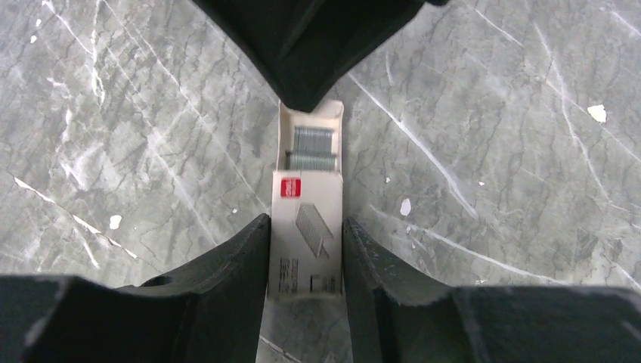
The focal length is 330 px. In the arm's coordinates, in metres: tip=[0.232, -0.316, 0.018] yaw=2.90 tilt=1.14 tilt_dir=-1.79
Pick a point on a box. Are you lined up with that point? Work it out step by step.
Box: pixel (305, 257)
Where the gripper would land if lowered vertically: (306, 221)
Offset right in the picture: about 0.001 m
Offset up in the picture: about -0.016 m
Picture right, in the arm's axes = (cos(yaw), sin(yaw)) = (cos(2.90), sin(2.90)) = (-0.971, 0.239)
Picture up, in the arm's axes = (-sin(yaw), cos(yaw)) = (-0.239, -0.971)
Move = offset right * picture right + offset up * picture up = 0.001 * (-0.971, 0.239) + (-0.016) * (-0.239, -0.971) = (0.003, 0.016) m
New position = tip + move = (0.232, -0.316) + (0.003, 0.016) = (0.235, -0.300) m
Length of the move = sqrt(0.003^2 + 0.016^2) = 0.016 m
Lined up (within 0.02 m)? 0.016 < 0.02, so yes
